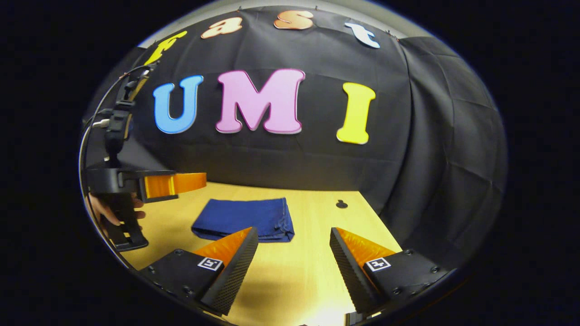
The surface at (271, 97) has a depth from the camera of 50.0cm.
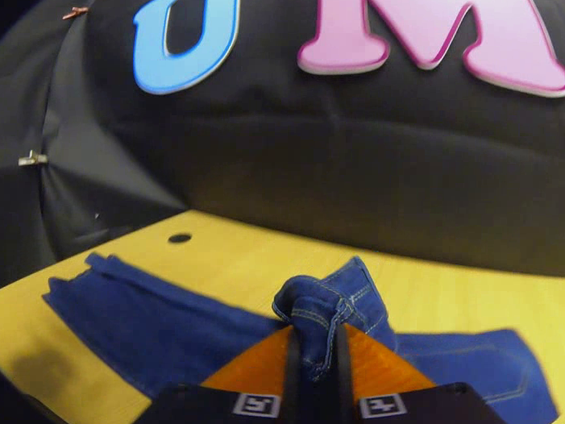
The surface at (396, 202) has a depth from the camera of 36.0cm.
